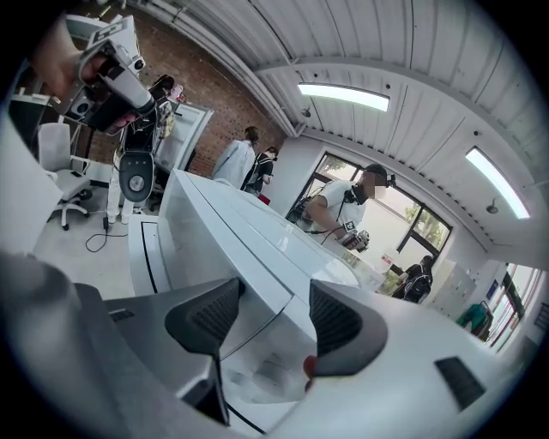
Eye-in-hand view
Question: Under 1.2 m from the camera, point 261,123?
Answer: no

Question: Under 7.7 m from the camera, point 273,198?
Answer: yes

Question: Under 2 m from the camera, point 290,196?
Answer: no

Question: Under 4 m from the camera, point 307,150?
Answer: yes

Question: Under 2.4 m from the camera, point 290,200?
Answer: no

